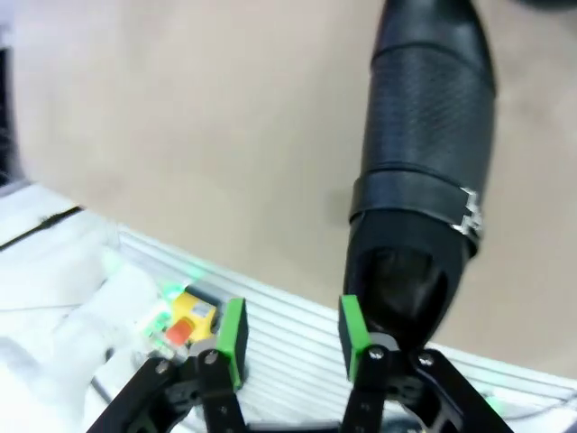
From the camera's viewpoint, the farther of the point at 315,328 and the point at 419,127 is the point at 315,328.
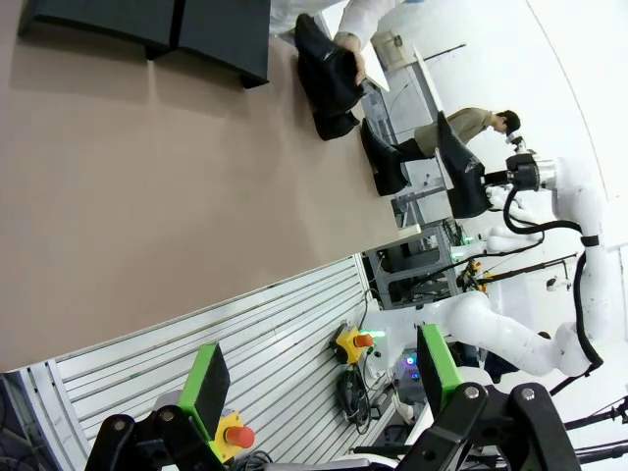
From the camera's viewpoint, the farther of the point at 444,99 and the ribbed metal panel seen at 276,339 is the point at 444,99.
